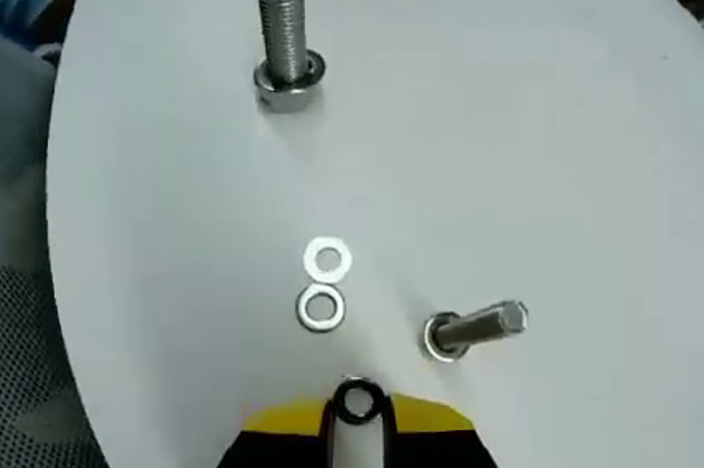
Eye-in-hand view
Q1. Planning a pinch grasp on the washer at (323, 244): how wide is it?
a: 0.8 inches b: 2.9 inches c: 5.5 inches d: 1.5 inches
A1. a: 0.8 inches

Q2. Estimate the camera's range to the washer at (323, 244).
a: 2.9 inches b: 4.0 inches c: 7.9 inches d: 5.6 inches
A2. d: 5.6 inches

